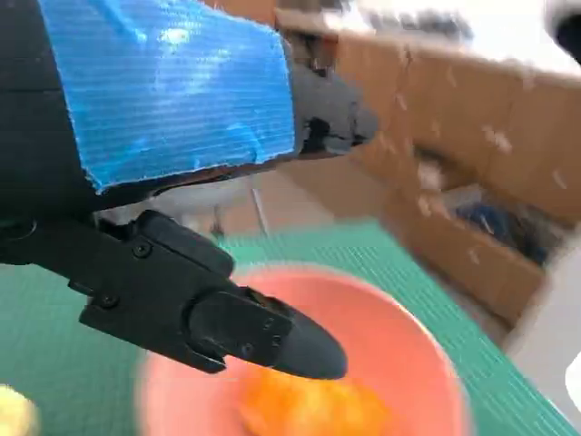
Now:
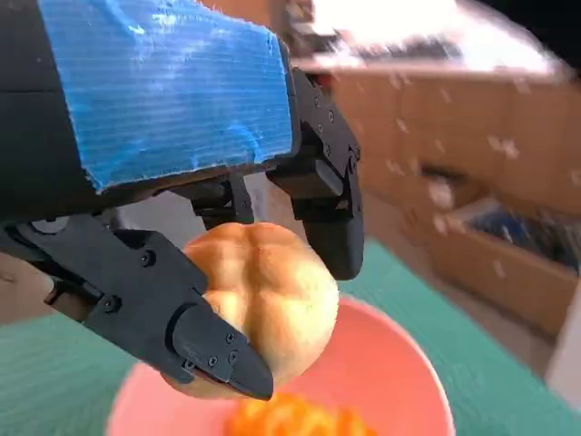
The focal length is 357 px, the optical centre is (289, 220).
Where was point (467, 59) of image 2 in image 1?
[478, 43]
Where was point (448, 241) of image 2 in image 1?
[430, 223]
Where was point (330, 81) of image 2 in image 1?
[337, 45]
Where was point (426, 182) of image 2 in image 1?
[416, 162]
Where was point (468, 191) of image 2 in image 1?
[456, 176]
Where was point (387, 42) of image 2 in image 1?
[400, 12]
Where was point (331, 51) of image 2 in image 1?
[340, 8]
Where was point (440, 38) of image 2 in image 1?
[455, 16]
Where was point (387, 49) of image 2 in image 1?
[398, 19]
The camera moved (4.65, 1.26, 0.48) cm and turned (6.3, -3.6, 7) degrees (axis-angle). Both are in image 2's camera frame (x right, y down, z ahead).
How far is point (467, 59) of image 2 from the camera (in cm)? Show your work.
Same point in image 1: (478, 43)
Lens distortion: small
Corrected for the turn = (478, 43) rotated by (-6.3, 3.6, -7) degrees = (477, 62)
Parallax in x = 477 - 467 = 10 px
Pixels from centre = 477 - 289 = 188 px
Depth = (focal length · move right - pixels from centre · move ahead) / parallax = (357 · 4.65 - 188 · 0.48) / 10 = (1660.05 - 90.24) / 10 = 1569.81 / 10 = 157.0 cm
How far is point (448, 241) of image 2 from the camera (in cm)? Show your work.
Same point in image 1: (430, 223)
Lens distortion: small
Corrected for the turn = (430, 223) rotated by (-6.3, 3.6, -7) degrees = (459, 244)
Parallax in x = 459 - 448 = 11 px
Pixels from centre = 459 - 289 = 170 px
Depth = (focal length · move right - pixels from centre · move ahead) / parallax = (357 · 4.65 - 170 · 0.48) / 11 = (1660.05 - 81.6) / 11 = 1578.45 / 11 = 143.5 cm
